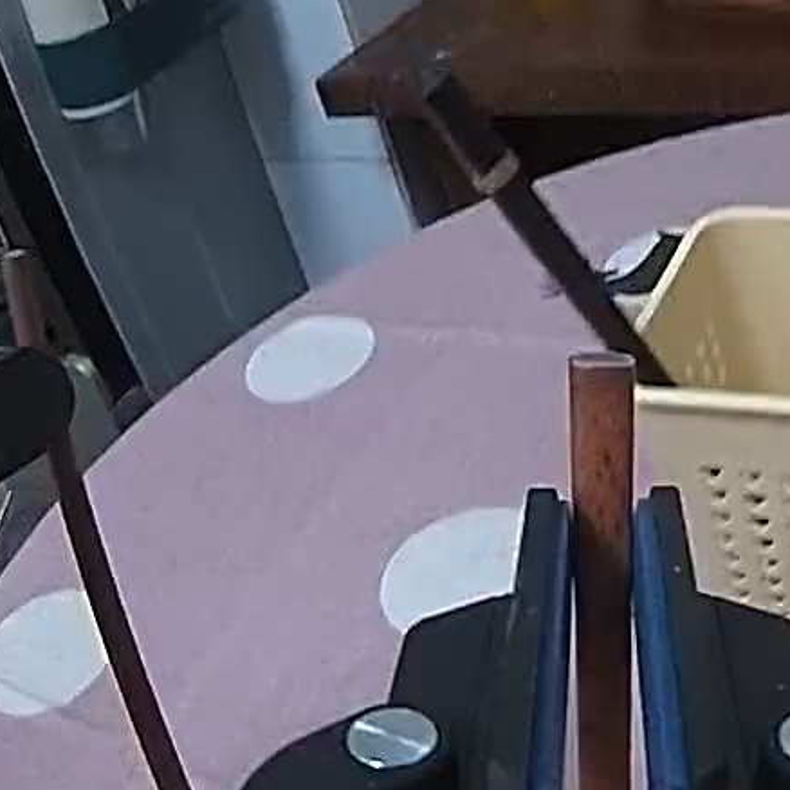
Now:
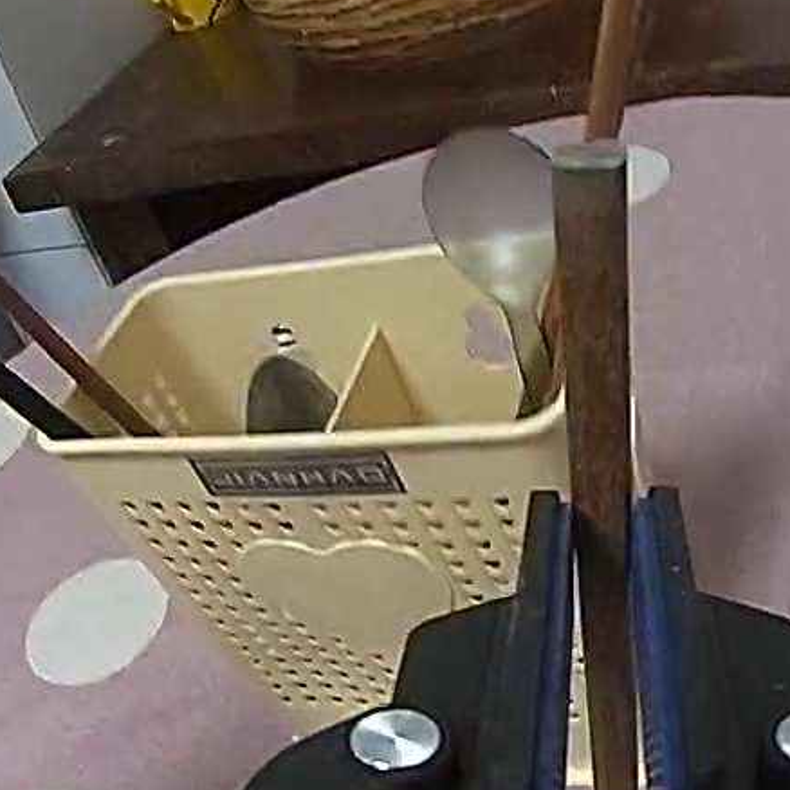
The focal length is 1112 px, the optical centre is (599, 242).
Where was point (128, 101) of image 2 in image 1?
[458, 18]
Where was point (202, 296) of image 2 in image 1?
[776, 234]
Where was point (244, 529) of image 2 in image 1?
out of view
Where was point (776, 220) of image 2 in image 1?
out of view
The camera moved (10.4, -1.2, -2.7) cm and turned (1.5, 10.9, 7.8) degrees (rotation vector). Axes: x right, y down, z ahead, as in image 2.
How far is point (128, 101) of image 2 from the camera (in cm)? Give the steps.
In image 1: (458, 18)
Lens distortion: too large to triangulate
Depth by eye ~ 93.5 cm
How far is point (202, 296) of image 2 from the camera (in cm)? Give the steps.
In image 1: (776, 234)
Lens distortion: too large to triangulate
Depth by eye ~ 30.1 cm
